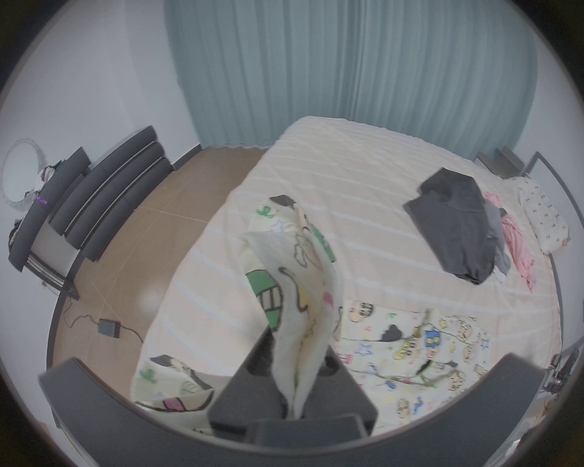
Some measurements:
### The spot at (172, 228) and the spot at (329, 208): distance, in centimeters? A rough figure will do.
114cm.

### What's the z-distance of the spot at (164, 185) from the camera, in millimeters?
1323mm.

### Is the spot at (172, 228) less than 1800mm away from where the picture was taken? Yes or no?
Yes.

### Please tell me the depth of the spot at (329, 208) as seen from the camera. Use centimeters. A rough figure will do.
40cm.

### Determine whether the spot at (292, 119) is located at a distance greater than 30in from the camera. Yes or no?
Yes.

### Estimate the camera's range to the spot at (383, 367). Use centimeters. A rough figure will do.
19cm.

